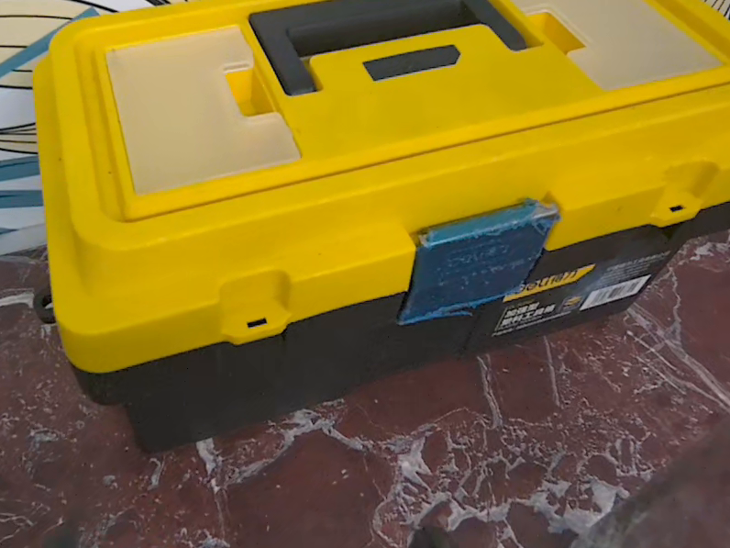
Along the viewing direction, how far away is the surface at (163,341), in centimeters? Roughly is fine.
Estimated at 23 centimeters.
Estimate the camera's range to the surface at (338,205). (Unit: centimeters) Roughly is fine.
24 centimeters, roughly.
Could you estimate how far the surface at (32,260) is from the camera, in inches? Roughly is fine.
I'd estimate 16 inches.
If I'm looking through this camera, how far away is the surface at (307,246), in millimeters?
Somewhere near 247 millimeters.
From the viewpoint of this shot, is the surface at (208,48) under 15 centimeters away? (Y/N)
N.
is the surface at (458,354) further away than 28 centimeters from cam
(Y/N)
Y.
